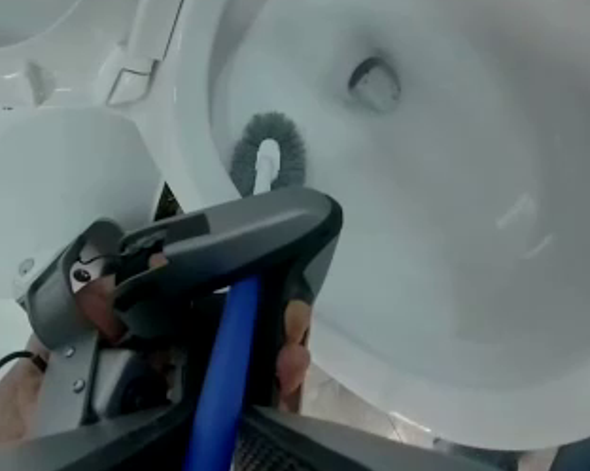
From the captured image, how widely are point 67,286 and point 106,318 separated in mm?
25

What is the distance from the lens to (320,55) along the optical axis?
0.36 metres

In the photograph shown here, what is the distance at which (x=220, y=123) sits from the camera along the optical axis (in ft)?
1.04

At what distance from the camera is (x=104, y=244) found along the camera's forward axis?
0.14 metres

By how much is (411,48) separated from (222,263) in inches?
13.06

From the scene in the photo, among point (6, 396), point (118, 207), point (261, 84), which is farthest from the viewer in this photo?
point (118, 207)

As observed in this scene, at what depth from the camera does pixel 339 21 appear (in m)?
0.33

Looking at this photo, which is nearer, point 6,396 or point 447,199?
point 6,396

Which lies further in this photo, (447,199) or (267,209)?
(447,199)

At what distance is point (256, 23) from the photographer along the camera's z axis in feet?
1.03

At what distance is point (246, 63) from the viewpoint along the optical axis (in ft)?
1.10

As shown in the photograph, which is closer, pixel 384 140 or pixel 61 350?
pixel 61 350

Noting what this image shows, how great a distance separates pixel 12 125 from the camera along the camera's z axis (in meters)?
0.42

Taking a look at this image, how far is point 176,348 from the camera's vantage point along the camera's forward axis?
0.426ft

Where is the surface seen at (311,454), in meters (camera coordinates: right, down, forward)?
(0.007, 0.057, 0.064)

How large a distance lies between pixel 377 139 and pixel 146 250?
34.1cm

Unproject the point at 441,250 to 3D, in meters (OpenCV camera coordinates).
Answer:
(0.160, 0.014, 0.311)

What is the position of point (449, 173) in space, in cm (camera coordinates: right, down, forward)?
(16.7, -6.8, 30.8)

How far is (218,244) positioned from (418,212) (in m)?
0.28

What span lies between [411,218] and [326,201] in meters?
0.24

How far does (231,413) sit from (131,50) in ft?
1.15

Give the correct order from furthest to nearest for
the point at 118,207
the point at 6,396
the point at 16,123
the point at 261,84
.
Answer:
the point at 118,207 > the point at 16,123 > the point at 261,84 > the point at 6,396

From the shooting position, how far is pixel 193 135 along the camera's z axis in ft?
0.96
